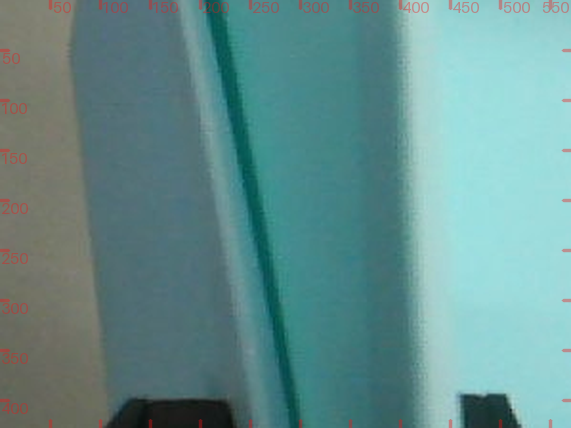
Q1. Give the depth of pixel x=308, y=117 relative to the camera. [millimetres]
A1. approx. 98 mm

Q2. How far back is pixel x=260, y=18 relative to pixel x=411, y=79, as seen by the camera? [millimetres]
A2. approx. 30 mm

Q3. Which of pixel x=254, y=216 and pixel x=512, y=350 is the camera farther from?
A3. pixel x=512, y=350

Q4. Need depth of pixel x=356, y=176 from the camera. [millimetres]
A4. approx. 87 mm

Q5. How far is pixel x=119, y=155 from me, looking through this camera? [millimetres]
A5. approx. 177 mm

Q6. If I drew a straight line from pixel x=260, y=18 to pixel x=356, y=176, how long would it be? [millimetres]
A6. approx. 31 mm

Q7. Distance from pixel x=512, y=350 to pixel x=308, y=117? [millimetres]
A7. approx. 112 mm

